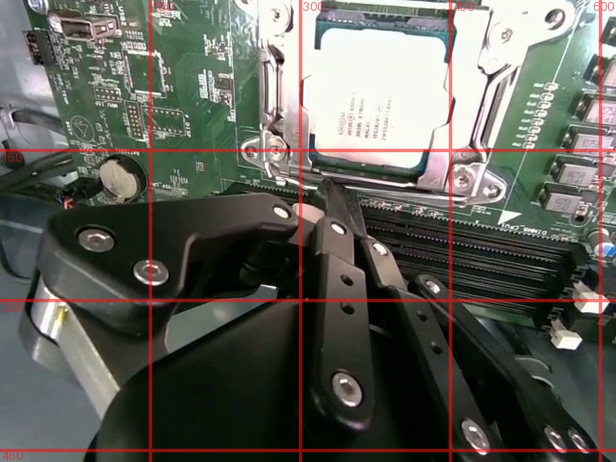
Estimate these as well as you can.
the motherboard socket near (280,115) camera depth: 5.5 inches.
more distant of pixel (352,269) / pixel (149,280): Pixel (352,269).
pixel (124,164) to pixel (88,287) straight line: 4.8 inches.
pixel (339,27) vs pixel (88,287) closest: Pixel (88,287).
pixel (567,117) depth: 4.8 inches.
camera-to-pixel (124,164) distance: 6.9 inches.
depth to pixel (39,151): 8.4 inches.
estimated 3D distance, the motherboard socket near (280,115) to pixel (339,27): 1.4 inches.
